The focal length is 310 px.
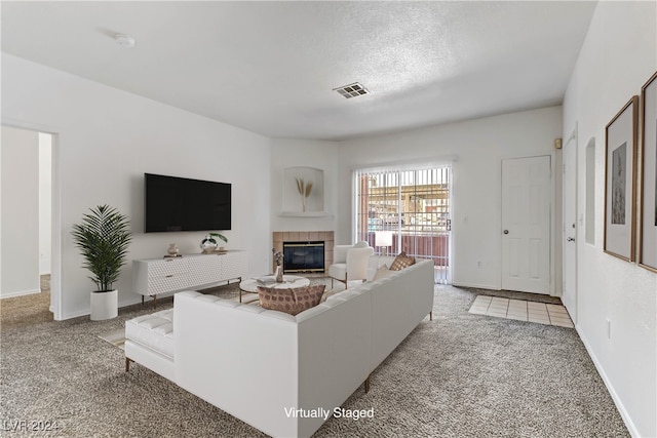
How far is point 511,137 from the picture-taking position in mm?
4793

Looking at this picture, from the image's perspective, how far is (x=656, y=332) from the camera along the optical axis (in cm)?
135

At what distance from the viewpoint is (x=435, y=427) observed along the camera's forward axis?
1.69 m

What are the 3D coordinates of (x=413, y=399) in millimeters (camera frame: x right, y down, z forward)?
(535, 1141, 1946)

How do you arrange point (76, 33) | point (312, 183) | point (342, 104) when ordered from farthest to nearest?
point (312, 183) > point (342, 104) > point (76, 33)

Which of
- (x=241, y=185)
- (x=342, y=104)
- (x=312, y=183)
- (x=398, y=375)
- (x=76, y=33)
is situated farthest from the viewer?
(x=312, y=183)

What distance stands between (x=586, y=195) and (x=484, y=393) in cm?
203

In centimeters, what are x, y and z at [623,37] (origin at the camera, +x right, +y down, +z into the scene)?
(173, -107, 181)

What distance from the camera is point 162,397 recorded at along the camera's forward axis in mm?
1967

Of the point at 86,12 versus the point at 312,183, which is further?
the point at 312,183

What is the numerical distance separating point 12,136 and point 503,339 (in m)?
6.65

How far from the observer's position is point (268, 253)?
20.3 ft

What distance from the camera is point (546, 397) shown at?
198 cm

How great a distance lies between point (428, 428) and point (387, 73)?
3252 mm

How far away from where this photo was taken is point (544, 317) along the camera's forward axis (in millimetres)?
3557

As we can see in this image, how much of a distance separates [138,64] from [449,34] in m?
3.10

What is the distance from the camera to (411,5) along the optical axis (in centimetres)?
231

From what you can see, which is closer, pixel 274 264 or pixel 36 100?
pixel 36 100

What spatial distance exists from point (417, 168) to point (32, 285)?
641 cm

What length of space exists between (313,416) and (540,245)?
4528 millimetres

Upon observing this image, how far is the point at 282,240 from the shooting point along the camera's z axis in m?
6.29

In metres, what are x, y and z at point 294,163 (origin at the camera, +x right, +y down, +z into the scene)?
(-0.71, -1.14, 6.36)
